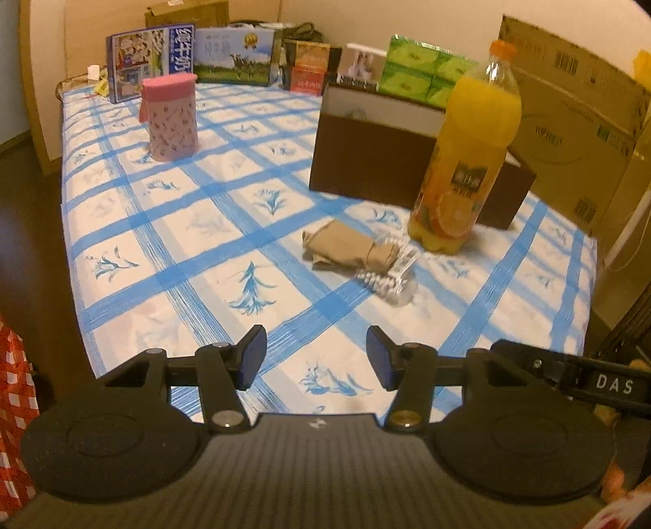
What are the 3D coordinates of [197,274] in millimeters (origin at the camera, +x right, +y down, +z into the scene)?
(-121, 17, 289)

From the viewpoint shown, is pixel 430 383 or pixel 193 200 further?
pixel 193 200

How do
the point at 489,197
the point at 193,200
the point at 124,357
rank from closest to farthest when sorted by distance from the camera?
the point at 124,357 < the point at 193,200 < the point at 489,197

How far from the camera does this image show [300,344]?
253mm

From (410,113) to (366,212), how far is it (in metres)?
0.299

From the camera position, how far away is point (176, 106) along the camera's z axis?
1.290 feet

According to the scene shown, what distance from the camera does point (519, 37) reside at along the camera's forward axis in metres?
0.434

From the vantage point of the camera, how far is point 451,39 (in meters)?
0.964

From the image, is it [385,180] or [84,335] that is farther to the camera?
[385,180]

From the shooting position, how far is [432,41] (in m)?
1.030

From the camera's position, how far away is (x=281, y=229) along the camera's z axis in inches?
14.16

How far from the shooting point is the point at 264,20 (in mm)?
1485

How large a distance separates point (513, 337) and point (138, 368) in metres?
0.352

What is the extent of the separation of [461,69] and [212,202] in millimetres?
674

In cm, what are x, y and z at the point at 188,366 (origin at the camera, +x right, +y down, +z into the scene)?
(-4.3, 3.6, 9.1)

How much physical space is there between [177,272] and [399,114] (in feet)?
1.691

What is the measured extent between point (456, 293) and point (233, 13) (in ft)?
6.293

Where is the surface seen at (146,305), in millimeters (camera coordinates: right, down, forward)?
(-160, 45, 251)

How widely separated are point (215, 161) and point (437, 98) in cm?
57.6

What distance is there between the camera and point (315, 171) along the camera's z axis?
0.409m

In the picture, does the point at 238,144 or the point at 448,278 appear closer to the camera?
the point at 448,278

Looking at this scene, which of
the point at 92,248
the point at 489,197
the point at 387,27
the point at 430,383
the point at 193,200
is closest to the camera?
the point at 430,383

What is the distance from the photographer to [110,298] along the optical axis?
0.808 ft
